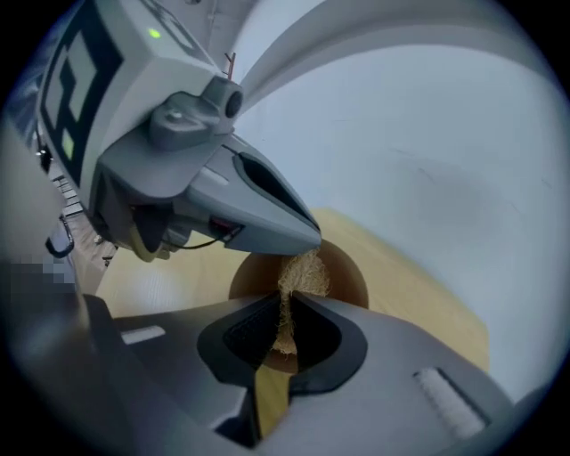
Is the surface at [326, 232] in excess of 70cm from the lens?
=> no
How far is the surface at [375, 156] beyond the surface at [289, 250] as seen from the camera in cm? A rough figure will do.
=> 22cm
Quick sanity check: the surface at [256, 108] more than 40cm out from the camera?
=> yes
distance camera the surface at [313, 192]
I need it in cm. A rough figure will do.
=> 54cm
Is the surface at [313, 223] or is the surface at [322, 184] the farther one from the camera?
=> the surface at [322, 184]
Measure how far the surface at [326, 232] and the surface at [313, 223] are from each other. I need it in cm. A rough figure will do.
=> 23cm
